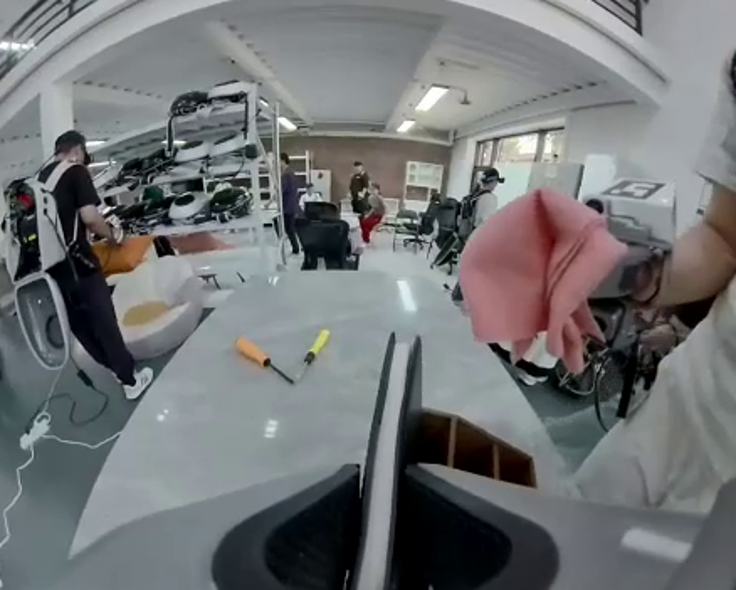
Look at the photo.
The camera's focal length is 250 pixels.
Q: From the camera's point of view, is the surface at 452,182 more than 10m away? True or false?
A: false
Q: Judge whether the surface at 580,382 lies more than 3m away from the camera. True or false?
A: false
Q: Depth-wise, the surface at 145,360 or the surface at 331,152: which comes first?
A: The closer one is the surface at 145,360.
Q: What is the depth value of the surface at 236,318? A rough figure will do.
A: Around 0.6m.
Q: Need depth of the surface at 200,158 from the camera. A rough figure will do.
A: 1.7m, roughly.
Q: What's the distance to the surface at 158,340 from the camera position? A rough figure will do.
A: It's 1.5m away.
